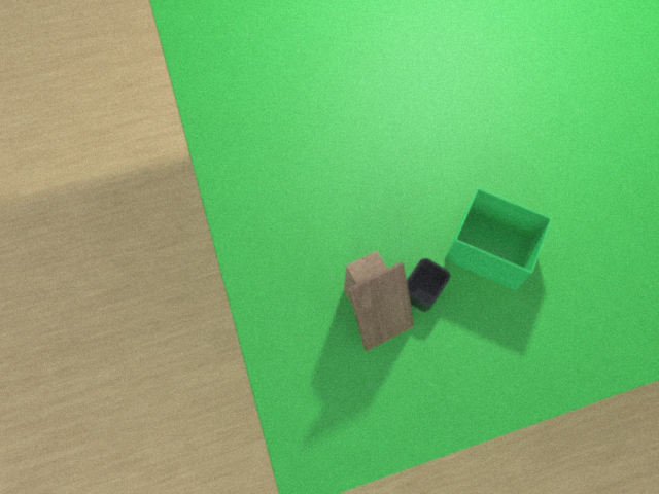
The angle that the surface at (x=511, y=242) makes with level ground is 0 deg.
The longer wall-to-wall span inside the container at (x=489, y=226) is 5 in.
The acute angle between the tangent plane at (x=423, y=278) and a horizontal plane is 0 deg.
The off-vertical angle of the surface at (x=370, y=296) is 28 deg.
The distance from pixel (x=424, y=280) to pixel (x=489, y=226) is 6 in.
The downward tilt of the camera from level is 66 deg.
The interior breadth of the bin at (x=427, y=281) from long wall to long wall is 2 in.
